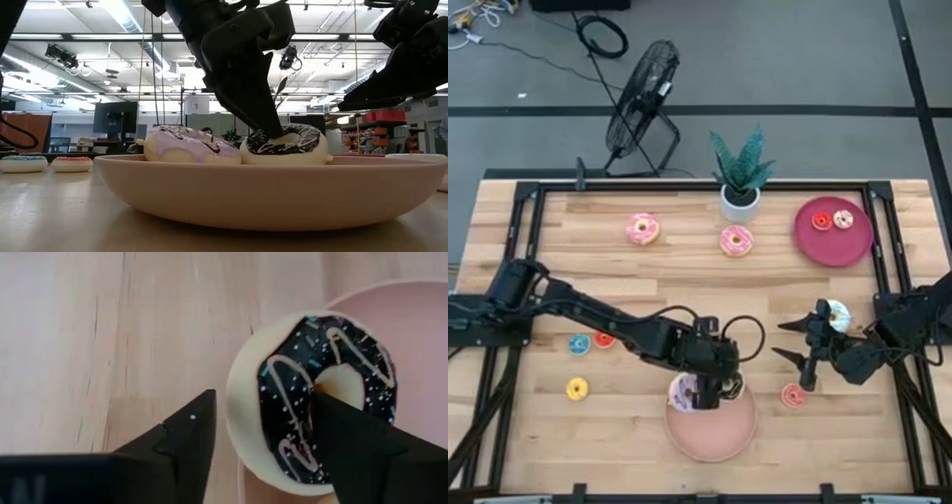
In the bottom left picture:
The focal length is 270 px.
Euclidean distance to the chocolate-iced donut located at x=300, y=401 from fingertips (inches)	0.6
